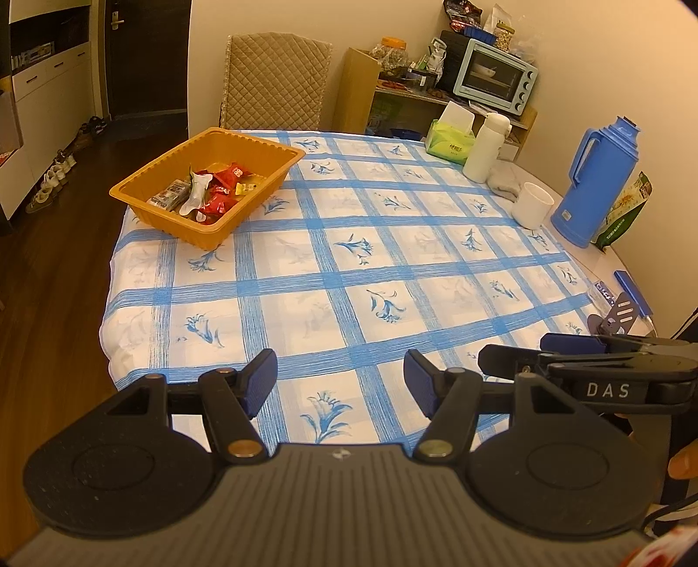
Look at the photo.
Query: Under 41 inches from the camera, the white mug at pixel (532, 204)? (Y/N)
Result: Y
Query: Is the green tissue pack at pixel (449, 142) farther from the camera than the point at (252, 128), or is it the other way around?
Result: The point at (252, 128)
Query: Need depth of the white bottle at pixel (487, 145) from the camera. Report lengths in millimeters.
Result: 694 millimeters
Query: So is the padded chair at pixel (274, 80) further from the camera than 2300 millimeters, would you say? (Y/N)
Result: N
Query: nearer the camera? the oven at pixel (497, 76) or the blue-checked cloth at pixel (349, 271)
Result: The blue-checked cloth
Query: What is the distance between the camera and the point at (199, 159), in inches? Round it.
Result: 22 inches
